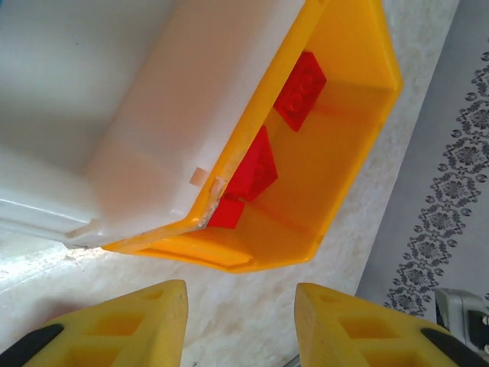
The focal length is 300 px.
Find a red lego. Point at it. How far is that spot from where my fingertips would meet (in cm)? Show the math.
Where the fingertips would meet: at (242, 295), depth: about 9.4 cm
Red lego: at (306, 80), depth: about 21.1 cm
Forward = object depth - fingertip depth = 21.1 - 9.4 = 11.7 cm
Right of the fingertips: about 4.7 cm
Down from the fingertips: about -10.8 cm
Straight-line distance = sqrt(forward^2 + right^2 + down^2) = sqrt(11.7^2 + 4.7^2 + (-10.8)^2) = 16.6 cm
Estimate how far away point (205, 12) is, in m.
0.127
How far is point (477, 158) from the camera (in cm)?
47.1
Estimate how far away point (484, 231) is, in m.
0.476
